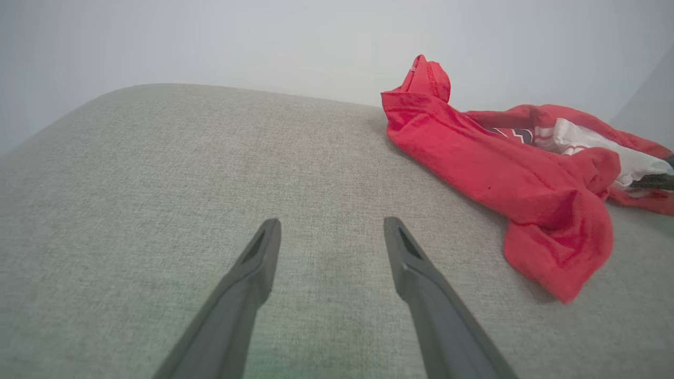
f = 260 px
Q1. In the actual world, the spot at pixel 122,367 is how far from the spot at pixel 429,200 in centimetres?
A1. 22.3 centimetres.

Q2. What's the depth of the spot at pixel 183,47 in this frame in centimetres?
A2. 51.5 centimetres.

Q3. Can you tell how far the spot at pixel 404,25 is from the camera in centimetres?
A3. 49.0 centimetres.

